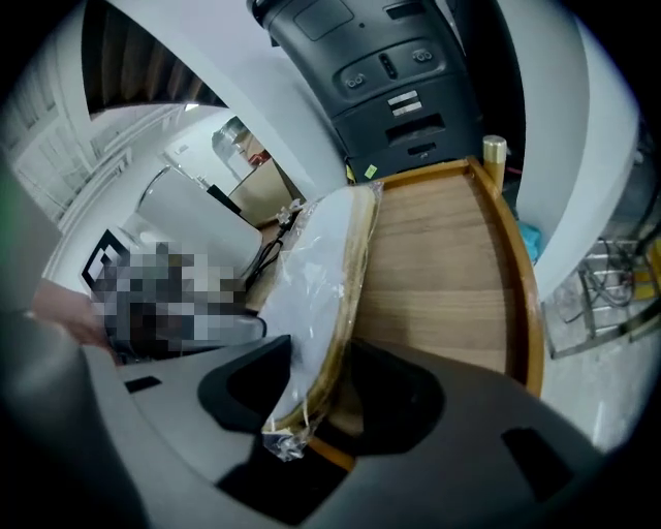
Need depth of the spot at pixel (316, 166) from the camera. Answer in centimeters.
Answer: 61.8 cm
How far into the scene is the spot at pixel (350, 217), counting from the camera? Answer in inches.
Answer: 5.6 in
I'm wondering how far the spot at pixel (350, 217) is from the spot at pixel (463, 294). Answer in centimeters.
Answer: 11.3 cm
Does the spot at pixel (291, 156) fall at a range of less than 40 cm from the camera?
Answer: No
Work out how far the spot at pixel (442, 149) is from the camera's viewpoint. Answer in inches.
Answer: 15.7 in
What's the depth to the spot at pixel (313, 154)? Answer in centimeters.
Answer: 60.5 cm
